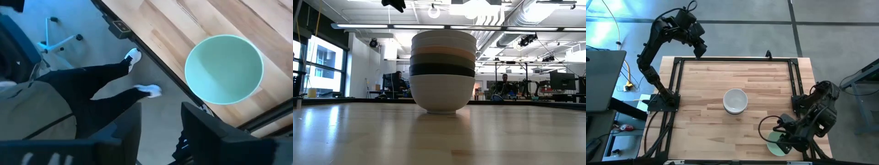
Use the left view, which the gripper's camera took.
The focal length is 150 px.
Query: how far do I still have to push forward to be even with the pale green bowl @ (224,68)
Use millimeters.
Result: 262 millimeters
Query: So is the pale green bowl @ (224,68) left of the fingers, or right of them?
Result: right
